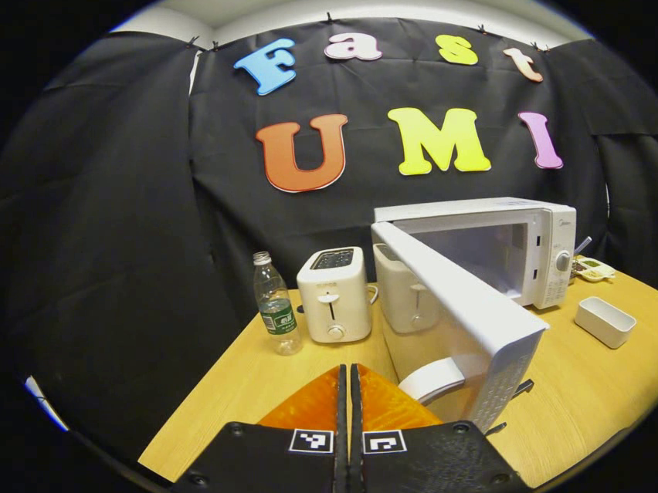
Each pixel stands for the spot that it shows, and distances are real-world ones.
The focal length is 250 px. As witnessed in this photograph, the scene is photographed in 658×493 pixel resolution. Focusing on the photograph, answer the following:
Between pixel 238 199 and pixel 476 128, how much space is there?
34.37 inches

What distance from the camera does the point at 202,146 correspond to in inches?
28.58

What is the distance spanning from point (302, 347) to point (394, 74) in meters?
0.995

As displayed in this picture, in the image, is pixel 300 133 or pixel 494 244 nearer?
pixel 494 244

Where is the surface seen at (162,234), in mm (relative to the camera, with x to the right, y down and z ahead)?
(-507, -46, 626)

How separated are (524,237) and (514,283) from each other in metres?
0.120

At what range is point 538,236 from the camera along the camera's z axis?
12.88 inches

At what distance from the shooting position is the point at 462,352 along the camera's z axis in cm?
9.5

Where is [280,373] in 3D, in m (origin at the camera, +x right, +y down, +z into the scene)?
(-0.086, 0.235, 0.354)

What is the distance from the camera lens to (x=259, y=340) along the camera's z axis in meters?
0.464

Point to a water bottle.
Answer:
[273, 305]

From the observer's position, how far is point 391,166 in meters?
0.736

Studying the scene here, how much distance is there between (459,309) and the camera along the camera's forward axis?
10.2cm

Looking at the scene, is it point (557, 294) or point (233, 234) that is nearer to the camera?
point (557, 294)

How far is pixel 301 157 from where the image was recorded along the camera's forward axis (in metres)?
0.746

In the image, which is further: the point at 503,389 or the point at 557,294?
the point at 557,294

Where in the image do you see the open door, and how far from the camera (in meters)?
[474,325], 0.088 meters

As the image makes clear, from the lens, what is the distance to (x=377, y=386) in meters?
0.103

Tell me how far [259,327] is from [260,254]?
23.8 centimetres
